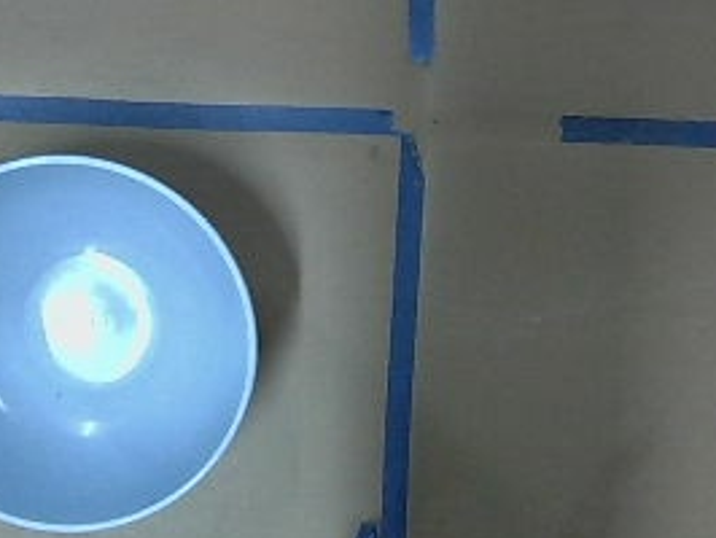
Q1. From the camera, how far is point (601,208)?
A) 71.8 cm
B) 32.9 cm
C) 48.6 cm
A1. C) 48.6 cm

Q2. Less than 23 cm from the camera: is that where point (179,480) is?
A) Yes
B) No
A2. B) No

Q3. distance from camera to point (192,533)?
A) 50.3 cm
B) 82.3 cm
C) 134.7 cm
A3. A) 50.3 cm

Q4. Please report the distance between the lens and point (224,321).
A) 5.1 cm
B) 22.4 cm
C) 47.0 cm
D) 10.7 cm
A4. C) 47.0 cm

